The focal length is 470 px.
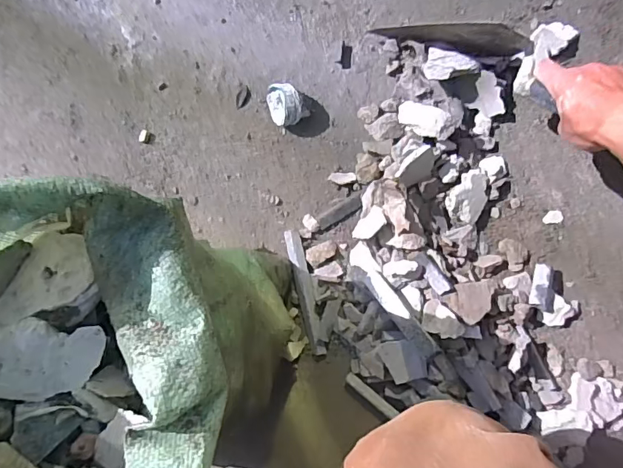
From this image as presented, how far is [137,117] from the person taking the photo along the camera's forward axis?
648 mm

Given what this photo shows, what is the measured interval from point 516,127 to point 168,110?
0.455 meters

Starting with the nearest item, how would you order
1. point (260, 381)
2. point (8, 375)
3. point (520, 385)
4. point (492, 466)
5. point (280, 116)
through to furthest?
point (492, 466) → point (8, 375) → point (260, 381) → point (520, 385) → point (280, 116)

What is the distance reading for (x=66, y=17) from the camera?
0.658 meters

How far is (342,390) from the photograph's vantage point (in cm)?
59.3

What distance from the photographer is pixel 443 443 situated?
30.4 centimetres

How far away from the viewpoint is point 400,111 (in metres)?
0.573

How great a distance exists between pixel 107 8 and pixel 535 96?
575 millimetres

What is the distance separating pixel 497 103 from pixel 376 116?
0.474ft

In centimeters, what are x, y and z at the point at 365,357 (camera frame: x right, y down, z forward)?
(6.6, 15.0, 57.0)

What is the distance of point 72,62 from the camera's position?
66.3 cm

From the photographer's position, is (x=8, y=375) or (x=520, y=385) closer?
(x=8, y=375)

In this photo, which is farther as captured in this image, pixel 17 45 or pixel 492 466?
pixel 17 45

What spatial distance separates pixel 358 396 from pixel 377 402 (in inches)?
0.99

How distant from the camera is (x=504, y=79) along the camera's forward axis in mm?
562

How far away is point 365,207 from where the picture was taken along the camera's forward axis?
0.581 m

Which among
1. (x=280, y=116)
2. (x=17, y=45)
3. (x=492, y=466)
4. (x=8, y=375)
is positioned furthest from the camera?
(x=17, y=45)

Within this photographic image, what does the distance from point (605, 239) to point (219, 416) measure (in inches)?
19.46

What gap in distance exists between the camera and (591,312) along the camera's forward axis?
0.554m

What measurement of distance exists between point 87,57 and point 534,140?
0.610 meters

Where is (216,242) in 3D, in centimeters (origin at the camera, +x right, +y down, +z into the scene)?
(-12.8, 1.1, 62.8)

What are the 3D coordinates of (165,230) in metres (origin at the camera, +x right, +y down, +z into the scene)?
(-0.087, -0.002, 0.280)

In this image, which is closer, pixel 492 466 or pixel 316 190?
pixel 492 466
